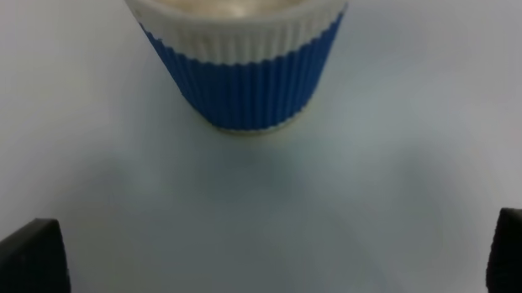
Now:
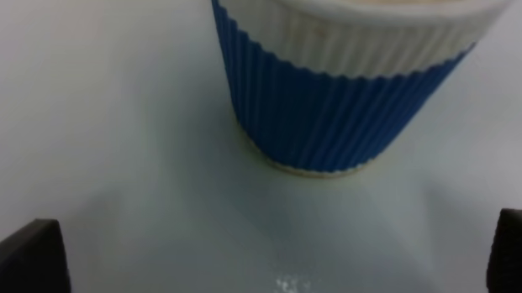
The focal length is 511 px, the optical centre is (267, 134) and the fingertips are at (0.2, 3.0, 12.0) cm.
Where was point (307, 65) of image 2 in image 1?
[209, 59]
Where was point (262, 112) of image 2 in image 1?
[193, 92]
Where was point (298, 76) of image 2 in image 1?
[205, 68]
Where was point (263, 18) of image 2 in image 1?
[167, 32]
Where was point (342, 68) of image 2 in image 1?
[233, 59]
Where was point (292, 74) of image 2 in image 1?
[200, 67]
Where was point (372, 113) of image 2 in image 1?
[273, 83]
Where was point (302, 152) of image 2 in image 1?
[234, 118]
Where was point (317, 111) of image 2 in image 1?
[230, 88]
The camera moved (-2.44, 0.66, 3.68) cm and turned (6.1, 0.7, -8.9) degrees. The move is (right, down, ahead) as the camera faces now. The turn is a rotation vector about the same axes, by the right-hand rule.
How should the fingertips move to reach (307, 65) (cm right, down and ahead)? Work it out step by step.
In image 1: (209, 59)
Lens distortion: small
Corrected for the turn = (209, 59) rotated by (-6.1, -0.7, 8.9) degrees = (211, 105)
Disparity in x = 211 − 307 = -96 px
Pixels from centre = 211 − 267 = -56 px
Depth = (focal length × move right − pixels from centre × move ahead) / disparity = (511 × (-2.44) − (-56) × 3.68) / (-96) = (-1246.84 − (-206.08)) / (-96) = -1040.76 / (-96) = 10.8 cm
Right of the camera = (x − centre x) × depth / focal length = (307 − 267) × 10.8 / 511 = 0.8 cm
Down from the camera = (y − centre y) × depth / focal length = (65 − 134) × 10.8 / 511 = -1.5 cm
From the fingertips = (right, down, depth) − fingertips = (0.8, -1.5, 10.8) − (0.2, 3.0, 12.0) = (0.6, -4.5, -1.2) cm
Between the fingers? no
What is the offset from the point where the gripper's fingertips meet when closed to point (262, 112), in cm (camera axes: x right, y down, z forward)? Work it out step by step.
In image 1: (193, 92)
Lens distortion: small
Corrected for the turn = (193, 92) rotated by (-6.1, -0.7, 8.9) degrees = (190, 135)
Disparity in x = 190 − 262 = -72 px
Pixels from centre = 190 − 267 = -77 px
Depth = (focal length × move right − pixels from centre × move ahead) / disparity = (511 × (-2.44) − (-77) × 3.68) / (-72) = (-1246.84 − (-283.36)) / (-72) = -963.48 / (-72) = 13.4 cm
Right of the camera = (x − centre x) × depth / focal length = (262 − 267) × 13.4 / 511 = -0.1 cm
Down from the camera = (y − centre y) × depth / focal length = (112 − 134) × 13.4 / 511 = -0.6 cm
From the fingertips = (right, down, depth) − fingertips = (-0.1, -0.6, 13.4) − (0.2, 3.0, 12.0) = (-0.3, -3.6, 1.4) cm
Between the fingers? no
